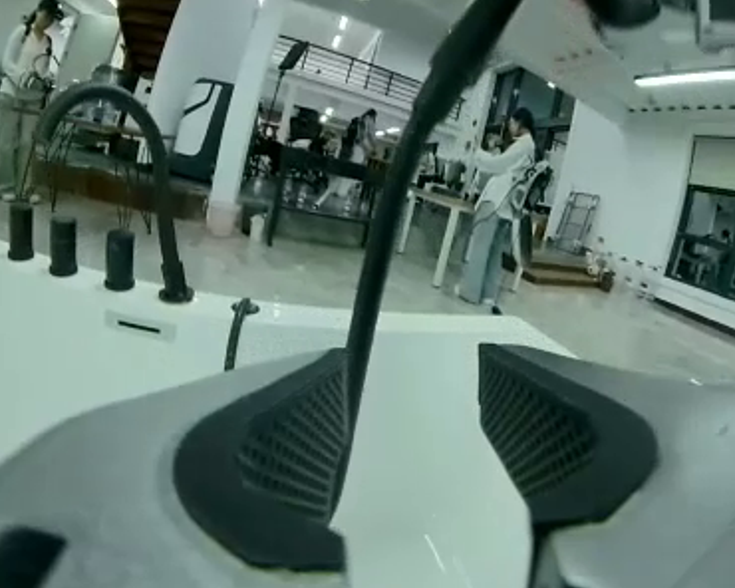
Query: Depth of pixel (656, 161) from the viewer? Reply in plain English.
Result: Around 2.98 m.
Query: In the actual world, pixel (289, 233) is how far from pixel (575, 155)? Reply in plain English.
Result: The distance is about 5.20 m.
Query: Depth reading at pixel (146, 165)? Reply in plain English.
Result: About 2.45 m from the camera.
Query: is pixel (664, 314) more distant from the lens than pixel (569, 211)
Yes or no?
Result: no
Query: how far away is pixel (340, 213) from the camera in this shot
Reply in plain English.
Result: It's about 2.68 m away.
Query: Depth of pixel (575, 155) from the viewer? Reply in plain English.
Result: Looks like 4.36 m.
Query: How far apart, point to point, are pixel (340, 213) and pixel (656, 161)? Reply in plain English.
Result: Around 4.71 m, point to point.
Query: Tell me how far into the scene pixel (289, 233) sits, measured from the camera. Reply in plain English.
Result: Estimated at 2.98 m.
